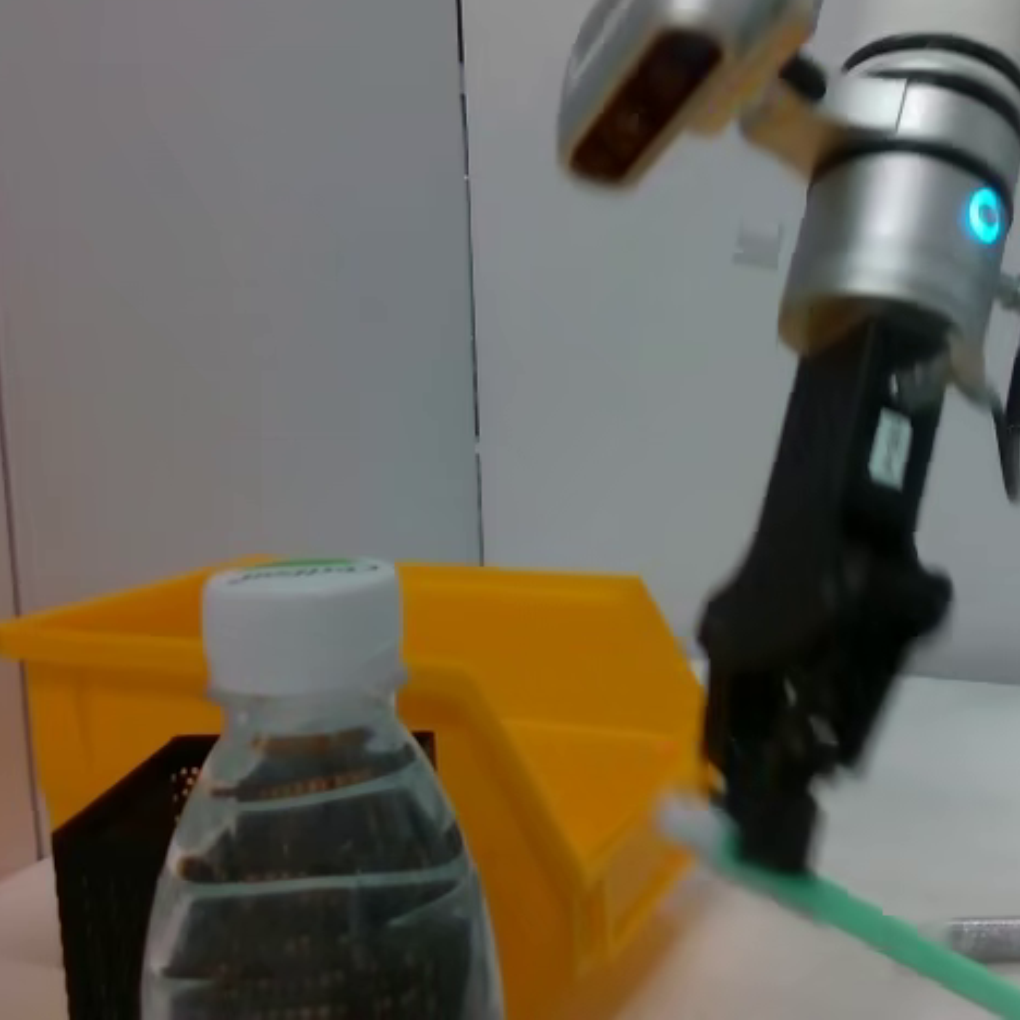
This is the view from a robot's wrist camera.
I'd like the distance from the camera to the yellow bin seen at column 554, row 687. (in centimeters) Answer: 52.1 cm
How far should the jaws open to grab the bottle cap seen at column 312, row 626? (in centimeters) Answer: 3.1 cm
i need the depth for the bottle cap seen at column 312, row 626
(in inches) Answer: 8.2 in
